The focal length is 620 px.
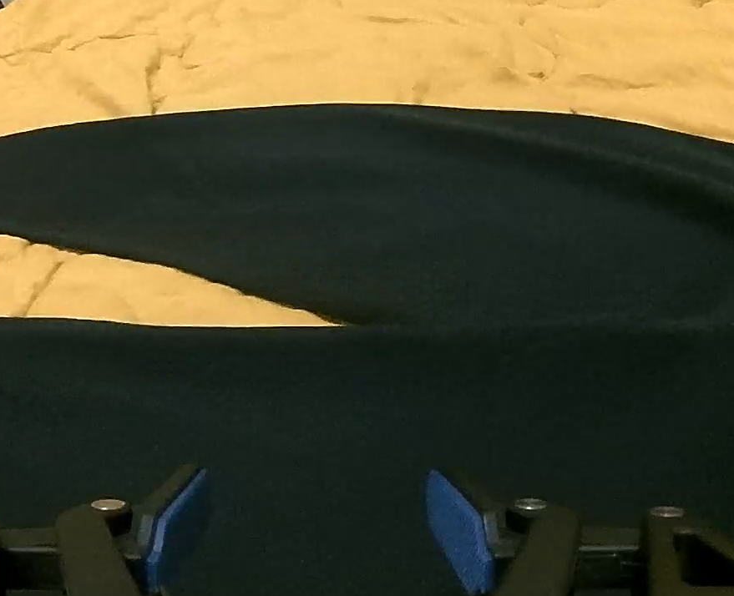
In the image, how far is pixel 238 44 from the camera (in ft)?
1.849

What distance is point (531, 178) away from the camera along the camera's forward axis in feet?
1.175

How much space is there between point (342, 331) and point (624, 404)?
0.395ft

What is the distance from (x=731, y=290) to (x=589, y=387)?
108 mm

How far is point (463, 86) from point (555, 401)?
293 millimetres

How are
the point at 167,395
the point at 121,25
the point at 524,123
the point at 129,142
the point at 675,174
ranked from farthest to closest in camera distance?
the point at 121,25 > the point at 129,142 > the point at 524,123 > the point at 675,174 > the point at 167,395

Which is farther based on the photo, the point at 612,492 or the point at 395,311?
the point at 395,311

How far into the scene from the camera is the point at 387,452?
9.08 inches

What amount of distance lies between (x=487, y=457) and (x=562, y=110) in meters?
0.285

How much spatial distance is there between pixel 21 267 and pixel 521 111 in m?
0.358

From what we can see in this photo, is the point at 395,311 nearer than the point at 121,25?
Yes

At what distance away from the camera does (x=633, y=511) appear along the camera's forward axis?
0.201 meters

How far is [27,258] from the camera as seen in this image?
1.260ft

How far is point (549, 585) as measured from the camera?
7.6cm

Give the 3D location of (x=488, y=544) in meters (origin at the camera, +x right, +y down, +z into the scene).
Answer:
(0.021, 0.042, 0.100)

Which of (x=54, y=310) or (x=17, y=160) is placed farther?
(x=17, y=160)

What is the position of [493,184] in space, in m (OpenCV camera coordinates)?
(0.075, -0.067, 0.359)

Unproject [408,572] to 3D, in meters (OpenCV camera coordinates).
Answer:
(0.015, 0.092, 0.195)

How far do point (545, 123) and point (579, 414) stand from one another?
23.2 cm

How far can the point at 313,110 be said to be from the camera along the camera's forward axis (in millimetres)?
445

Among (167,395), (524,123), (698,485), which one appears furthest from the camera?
(524,123)

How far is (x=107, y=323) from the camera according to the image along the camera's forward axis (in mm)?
297

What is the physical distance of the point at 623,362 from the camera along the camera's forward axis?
23.4 cm
